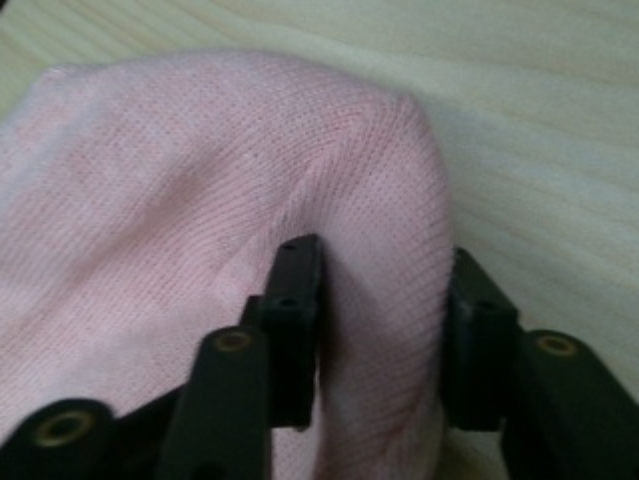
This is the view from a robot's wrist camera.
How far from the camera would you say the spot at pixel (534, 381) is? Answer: Looks like 58 mm.
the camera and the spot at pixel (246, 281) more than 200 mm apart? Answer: no
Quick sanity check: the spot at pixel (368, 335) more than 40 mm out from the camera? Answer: yes
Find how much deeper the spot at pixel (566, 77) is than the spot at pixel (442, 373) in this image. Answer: That's about 31 mm.
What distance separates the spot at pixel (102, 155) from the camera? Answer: Somewhere near 94 mm.
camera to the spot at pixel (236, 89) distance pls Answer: 89 mm or so.
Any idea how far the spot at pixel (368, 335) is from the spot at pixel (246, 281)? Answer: I get 33 mm.
